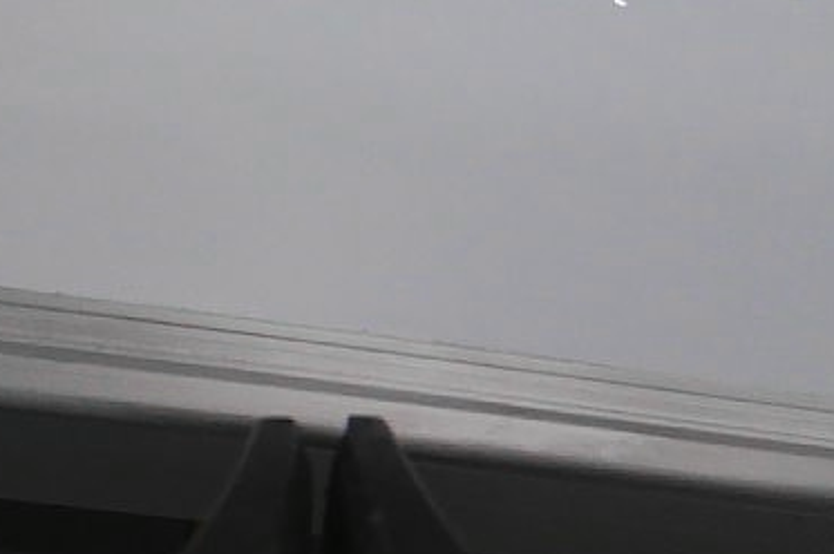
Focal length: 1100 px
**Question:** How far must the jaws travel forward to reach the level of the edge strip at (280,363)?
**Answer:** 0.076 metres

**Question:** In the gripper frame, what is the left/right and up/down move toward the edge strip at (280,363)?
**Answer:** left: 0.007 metres; down: 0.027 metres

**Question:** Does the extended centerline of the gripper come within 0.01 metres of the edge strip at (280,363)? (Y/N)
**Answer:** N

